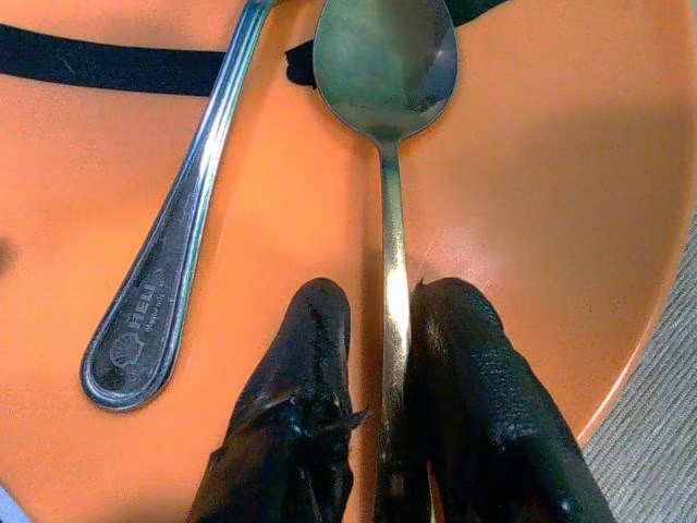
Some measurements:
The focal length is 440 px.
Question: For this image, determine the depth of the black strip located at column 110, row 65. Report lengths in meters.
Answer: 0.128 m

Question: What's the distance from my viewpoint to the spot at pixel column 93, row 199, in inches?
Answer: 4.6 in

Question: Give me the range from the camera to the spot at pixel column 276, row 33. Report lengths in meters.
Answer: 0.128 m

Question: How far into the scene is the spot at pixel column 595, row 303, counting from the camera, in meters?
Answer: 0.103 m

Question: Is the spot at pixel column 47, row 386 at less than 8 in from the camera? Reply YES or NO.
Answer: YES

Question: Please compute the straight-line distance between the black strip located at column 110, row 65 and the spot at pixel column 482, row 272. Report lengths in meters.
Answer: 0.121 m

